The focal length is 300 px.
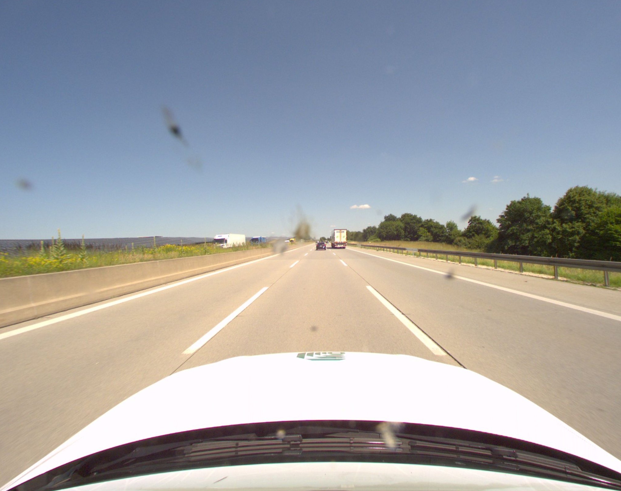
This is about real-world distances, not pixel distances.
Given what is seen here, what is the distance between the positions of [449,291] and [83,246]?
1139cm

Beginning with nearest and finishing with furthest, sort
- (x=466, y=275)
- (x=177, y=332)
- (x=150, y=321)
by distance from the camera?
(x=177, y=332)
(x=150, y=321)
(x=466, y=275)

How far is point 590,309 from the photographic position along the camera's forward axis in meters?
6.13

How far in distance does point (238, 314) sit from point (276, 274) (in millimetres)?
7973

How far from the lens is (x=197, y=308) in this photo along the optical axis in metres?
7.16

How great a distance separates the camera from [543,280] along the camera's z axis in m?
10.5

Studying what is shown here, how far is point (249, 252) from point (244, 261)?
209 cm

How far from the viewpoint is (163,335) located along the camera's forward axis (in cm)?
518

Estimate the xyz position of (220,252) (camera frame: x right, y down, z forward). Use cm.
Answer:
(-578, 47, 1920)

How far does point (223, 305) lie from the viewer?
749cm

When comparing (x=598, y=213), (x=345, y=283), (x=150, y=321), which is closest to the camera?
(x=150, y=321)

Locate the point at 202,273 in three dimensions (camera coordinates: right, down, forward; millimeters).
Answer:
(-5511, 1419, 15304)

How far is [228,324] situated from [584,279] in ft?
40.4

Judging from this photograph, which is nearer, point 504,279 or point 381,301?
point 381,301

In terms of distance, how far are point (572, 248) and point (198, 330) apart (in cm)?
5652

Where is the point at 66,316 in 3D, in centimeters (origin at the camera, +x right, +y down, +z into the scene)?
(-539, 154, 671)

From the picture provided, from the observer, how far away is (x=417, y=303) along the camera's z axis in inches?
281

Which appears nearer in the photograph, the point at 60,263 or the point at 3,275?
the point at 3,275

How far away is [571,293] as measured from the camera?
26.5ft

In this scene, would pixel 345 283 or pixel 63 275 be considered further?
pixel 345 283

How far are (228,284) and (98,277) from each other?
13.1 ft

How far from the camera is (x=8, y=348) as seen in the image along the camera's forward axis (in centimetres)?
467

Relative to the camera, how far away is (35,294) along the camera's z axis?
6.61 meters
